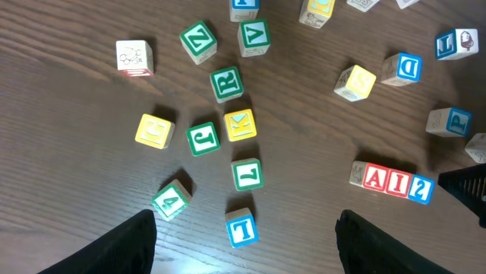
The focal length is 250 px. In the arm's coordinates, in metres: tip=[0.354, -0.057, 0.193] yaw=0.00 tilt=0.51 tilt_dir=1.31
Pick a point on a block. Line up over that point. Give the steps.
Block: pixel (200, 43)
Where the gripper would land: (219, 171)
Gap right in the picture ~ -0.023 m
Gap up in the picture ~ 0.140 m
Picture right, in the arm's axes = (cos(yaw), sin(yaw)) = (cos(0.00), sin(0.00)) = (1.000, 0.000)
Picture up, in the arm's axes = (-sin(yaw), cos(yaw)) = (0.000, 1.000)
Move = gap right * picture right + gap up * picture up = -0.023 * (1.000, 0.000) + 0.140 * (0.000, 1.000) = (-0.023, 0.140) m
Target = tip + move = (0.354, -0.057) + (-0.023, 0.140) = (0.331, 0.083) m
Length of the move = sqrt((-0.023)**2 + 0.140**2) = 0.142 m
Lined up to begin with (within 0.02 m)? 0.142 >= 0.02, so no
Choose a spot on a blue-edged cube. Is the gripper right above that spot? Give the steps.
Blue-edged cube: pixel (240, 221)
Where the gripper would land: (219, 171)
Gap right in the picture ~ 0.022 m
Gap up in the picture ~ -0.050 m
Picture right, in the arm's axes = (cos(yaw), sin(yaw)) = (cos(0.00), sin(0.00)) = (1.000, 0.000)
Picture up, in the arm's axes = (-sin(yaw), cos(yaw)) = (0.000, 1.000)
Move = gap right * picture right + gap up * picture up = 0.022 * (1.000, 0.000) + (-0.050) * (0.000, 1.000) = (0.022, -0.050) m
Target = tip + move = (0.354, -0.057) + (0.022, -0.050) = (0.376, -0.107) m
Length of the move = sqrt(0.022**2 + (-0.050)**2) = 0.055 m
Lined up (within 0.02 m)? 0.055 >= 0.02, so no
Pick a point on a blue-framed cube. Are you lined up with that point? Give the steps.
Blue-framed cube: pixel (422, 186)
Where the gripper would land: (219, 171)
Gap right in the picture ~ 0.241 m
Gap up in the picture ~ -0.016 m
Picture right, in the arm's axes = (cos(yaw), sin(yaw)) = (cos(0.00), sin(0.00)) = (1.000, 0.000)
Picture up, in the arm's axes = (-sin(yaw), cos(yaw)) = (0.000, 1.000)
Move = gap right * picture right + gap up * picture up = 0.241 * (1.000, 0.000) + (-0.016) * (0.000, 1.000) = (0.241, -0.016) m
Target = tip + move = (0.354, -0.057) + (0.241, -0.016) = (0.595, -0.073) m
Length of the move = sqrt(0.241**2 + (-0.016)**2) = 0.242 m
Lined up (within 0.02 m)? 0.242 >= 0.02, so no
